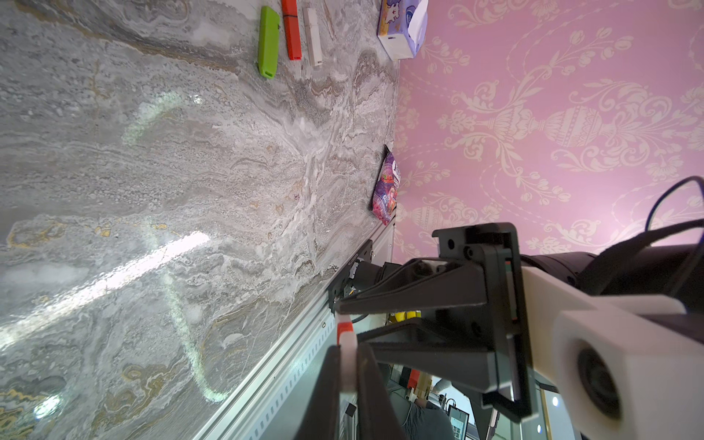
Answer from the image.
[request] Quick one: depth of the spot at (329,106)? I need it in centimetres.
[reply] The camera is separated from the spot at (329,106) by 37.4 centimetres.
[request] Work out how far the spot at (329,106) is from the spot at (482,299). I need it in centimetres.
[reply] The spot at (482,299) lies at a distance from the spot at (329,106) of about 32.9 centimetres.
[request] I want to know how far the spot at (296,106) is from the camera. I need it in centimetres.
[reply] The range from the camera to the spot at (296,106) is 31.0 centimetres.
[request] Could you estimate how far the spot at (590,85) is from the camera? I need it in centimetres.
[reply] The estimated depth of the spot at (590,85) from the camera is 50.8 centimetres.
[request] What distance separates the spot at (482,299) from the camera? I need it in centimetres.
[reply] The spot at (482,299) is at a depth of 13.0 centimetres.
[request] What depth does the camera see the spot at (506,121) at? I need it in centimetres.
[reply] The spot at (506,121) lies at roughly 59.6 centimetres from the camera.
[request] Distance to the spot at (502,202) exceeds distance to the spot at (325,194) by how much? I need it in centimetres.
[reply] From the camera, the spot at (502,202) is more distant than the spot at (325,194) by 25.5 centimetres.
